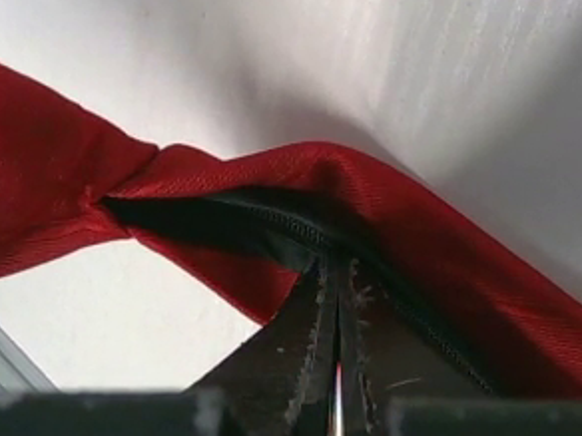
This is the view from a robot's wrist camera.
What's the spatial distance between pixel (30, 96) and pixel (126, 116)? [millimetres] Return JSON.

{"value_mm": 51}

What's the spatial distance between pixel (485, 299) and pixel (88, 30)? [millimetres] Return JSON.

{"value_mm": 121}

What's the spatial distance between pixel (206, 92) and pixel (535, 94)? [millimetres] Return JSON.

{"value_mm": 80}

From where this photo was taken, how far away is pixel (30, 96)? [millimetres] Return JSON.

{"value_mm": 148}

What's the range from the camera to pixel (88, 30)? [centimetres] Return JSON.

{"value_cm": 19.2}

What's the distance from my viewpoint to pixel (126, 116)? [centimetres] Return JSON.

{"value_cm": 19.9}

